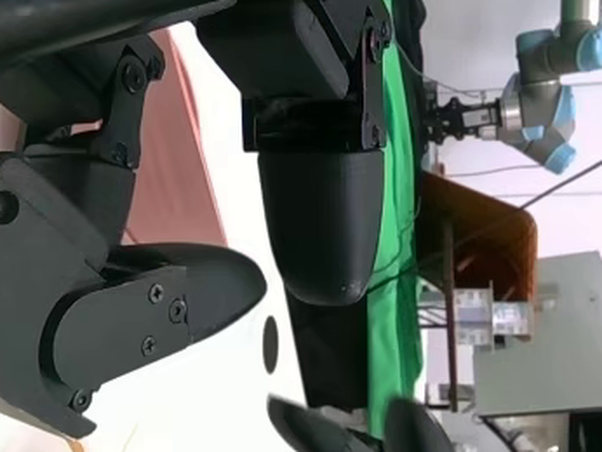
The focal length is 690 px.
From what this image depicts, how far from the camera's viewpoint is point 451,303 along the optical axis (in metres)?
1.131

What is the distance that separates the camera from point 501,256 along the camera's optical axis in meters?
1.232

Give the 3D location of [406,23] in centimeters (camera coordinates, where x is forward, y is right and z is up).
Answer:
(117.8, 18.3, 35.4)

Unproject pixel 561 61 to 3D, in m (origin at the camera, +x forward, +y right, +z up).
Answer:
(1.282, 0.491, 0.311)

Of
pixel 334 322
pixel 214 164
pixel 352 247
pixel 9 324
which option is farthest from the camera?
pixel 334 322

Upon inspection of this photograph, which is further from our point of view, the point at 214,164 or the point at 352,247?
the point at 214,164

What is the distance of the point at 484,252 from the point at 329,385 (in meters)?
0.364

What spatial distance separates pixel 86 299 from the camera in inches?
4.02

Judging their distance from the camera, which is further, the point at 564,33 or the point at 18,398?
the point at 564,33

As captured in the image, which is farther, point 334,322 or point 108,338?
point 334,322

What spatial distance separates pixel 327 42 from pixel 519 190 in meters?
2.136

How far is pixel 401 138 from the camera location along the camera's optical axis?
1112 mm

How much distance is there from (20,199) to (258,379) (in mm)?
616

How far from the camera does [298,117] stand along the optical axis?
0.137 m

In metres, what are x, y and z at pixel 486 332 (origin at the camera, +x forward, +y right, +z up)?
(1.158, 0.303, -0.174)

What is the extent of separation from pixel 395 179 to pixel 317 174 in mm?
957

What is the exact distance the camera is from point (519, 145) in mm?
1511

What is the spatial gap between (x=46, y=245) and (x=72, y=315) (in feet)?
0.036

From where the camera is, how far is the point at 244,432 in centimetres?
64.3

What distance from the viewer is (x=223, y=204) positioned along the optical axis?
612 mm

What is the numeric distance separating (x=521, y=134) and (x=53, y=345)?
1.450m

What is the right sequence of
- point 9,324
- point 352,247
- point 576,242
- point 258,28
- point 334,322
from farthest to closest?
1. point 576,242
2. point 334,322
3. point 352,247
4. point 258,28
5. point 9,324

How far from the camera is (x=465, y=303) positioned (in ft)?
3.792
